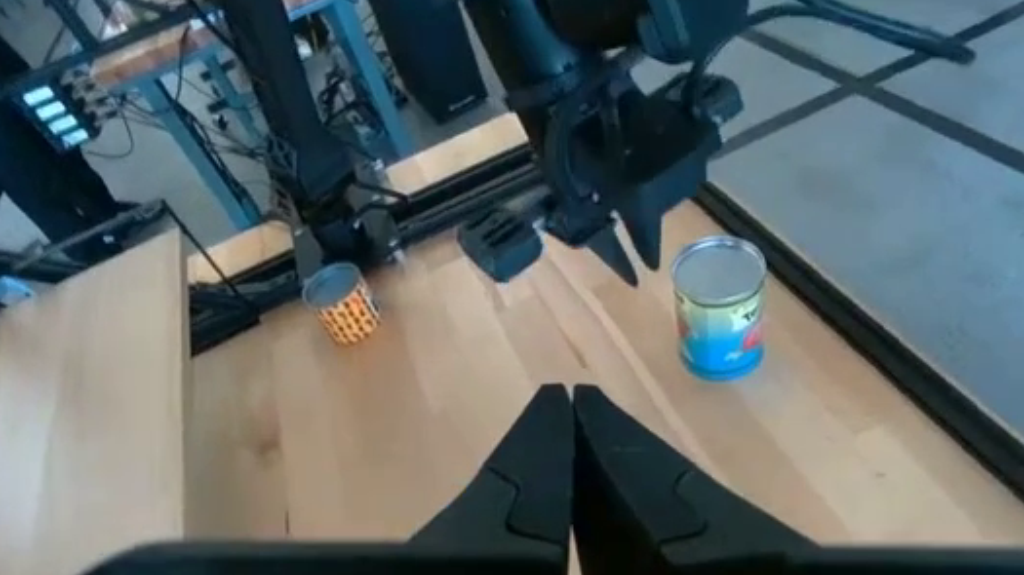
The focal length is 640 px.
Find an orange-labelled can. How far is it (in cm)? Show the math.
Position in the image: (338, 297)
Edge pixels: (320, 272), (369, 335)
Size in the image = √((369 − 320)² + (335 − 272)²) = 80 px
Physical size ≈ 8.4 cm
Distance = focal length × physical size / size in the image = 640 × 8.4 / 80 = 67.2 cm
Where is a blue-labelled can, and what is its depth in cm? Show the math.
Position in the image: (718, 271)
Edge pixels: (718, 236), (718, 379)
Size in the image = 379 − 236 = 143 px
Physical size ≈ 11.3 cm
Distance = focal length × physical size / size in the image = 640 × 11.3 / 143 = 50.6 cm
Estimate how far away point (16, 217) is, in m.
2.095
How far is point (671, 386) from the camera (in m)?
0.523
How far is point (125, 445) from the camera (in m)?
0.436
